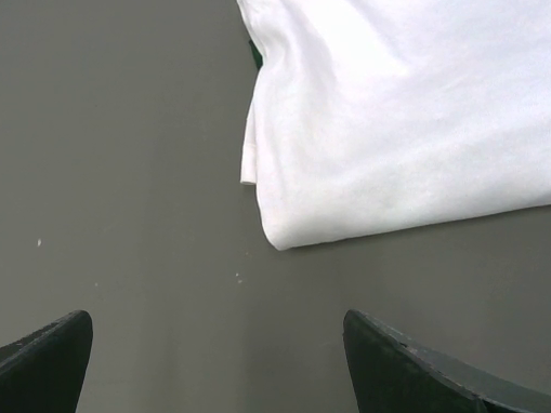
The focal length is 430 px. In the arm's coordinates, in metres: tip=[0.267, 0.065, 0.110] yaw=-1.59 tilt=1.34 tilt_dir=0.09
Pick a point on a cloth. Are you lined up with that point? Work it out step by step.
Cloth: pixel (408, 112)
Going straight down, the gripper lands at: (287, 370)
Offset right in the picture ≈ 0.083 m
Offset up in the picture ≈ 0.121 m
Picture right, in the arm's axes = (cos(yaw), sin(yaw)) = (cos(-1.59), sin(-1.59)) = (-0.019, -1.000)
Picture up, in the arm's axes = (-sin(yaw), cos(yaw)) = (1.000, -0.019)
Move = offset right · picture right + offset up · picture up = 0.083 · (-0.019, -1.000) + 0.121 · (1.000, -0.019) = (0.119, -0.085) m
New position = tip + move = (0.267, 0.065) + (0.119, -0.085) = (0.386, -0.020) m
Length of the move = √(0.119² + (-0.085)²) = 0.146 m
Lined up (within 0.02 m)? 0.146 ≥ 0.02, so no
